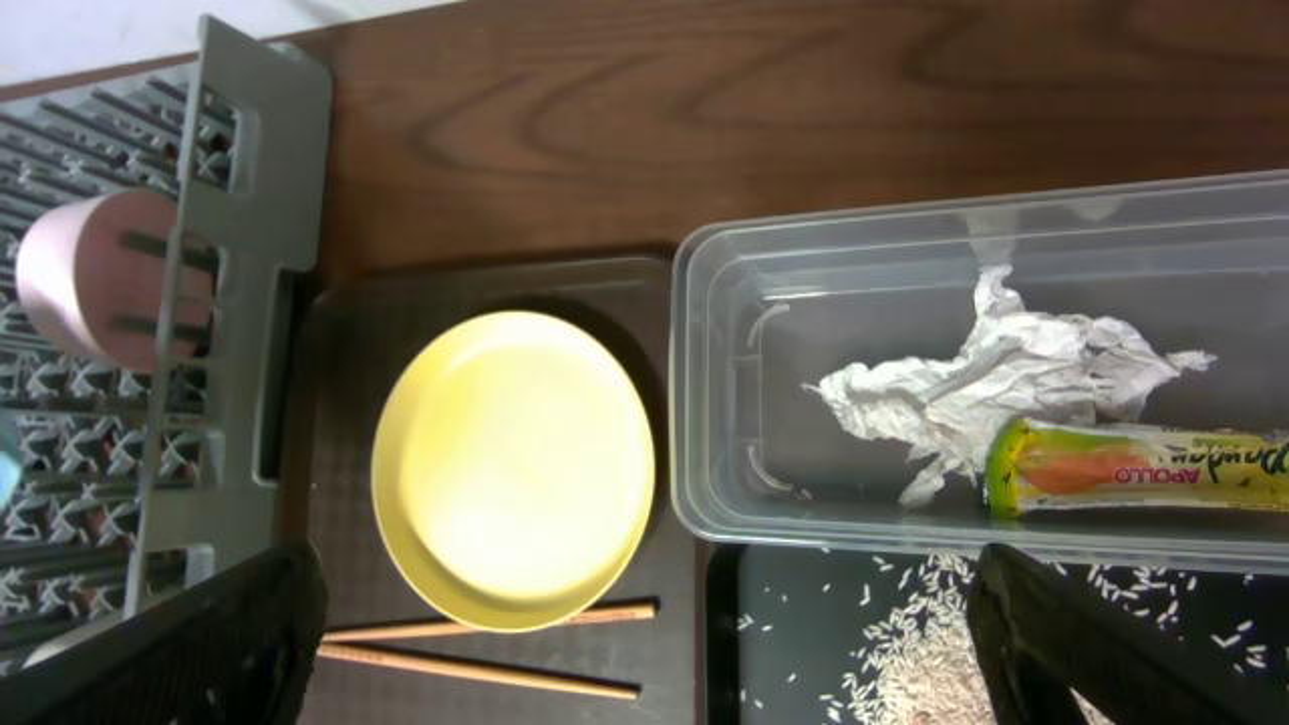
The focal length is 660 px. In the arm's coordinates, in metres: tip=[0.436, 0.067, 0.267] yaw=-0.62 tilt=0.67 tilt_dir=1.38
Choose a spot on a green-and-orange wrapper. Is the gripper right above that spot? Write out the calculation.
Green-and-orange wrapper: at (1138, 464)
Spot straight below the gripper: (779, 520)
Error right in the picture ≈ 0.147 m
Error up in the picture ≈ 0.024 m
Picture right, in the arm's axes = (cos(yaw), sin(yaw)) = (cos(-0.62), sin(-0.62)) = (0.814, -0.581)
Picture up, in the arm's axes = (-sin(yaw), cos(yaw)) = (0.581, 0.814)
Move = error right × picture right + error up × picture up = 0.147 × (0.814, -0.581) + 0.024 × (0.581, 0.814) = (0.134, -0.066) m
Target = tip + move = (0.436, 0.067) + (0.134, -0.066) = (0.570, 0.001) m
Distance to move = √(0.134² + (-0.066)²) = 0.149 m
Lined up (within 0.02 m)? 0.149 ≥ 0.02, so no
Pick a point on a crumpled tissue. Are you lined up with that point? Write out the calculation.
Crumpled tissue: at (967, 383)
Spot straight below the gripper: (779, 520)
Error right in the picture ≈ 0.082 m
Error up in the picture ≈ 0.061 m
Picture right, in the arm's axes = (cos(yaw), sin(yaw)) = (cos(-0.62), sin(-0.62)) = (0.814, -0.581)
Picture up, in the arm's axes = (-sin(yaw), cos(yaw)) = (0.581, 0.814)
Move = error right × picture right + error up × picture up = 0.082 × (0.814, -0.581) + 0.061 × (0.581, 0.814) = (0.102, 0.002) m
Target = tip + move = (0.436, 0.067) + (0.102, 0.002) = (0.538, 0.069) m
Distance to move = √(0.102² + 0.002²) = 0.102 m
Lined up (within 0.02 m)? 0.102 ≥ 0.02, so no
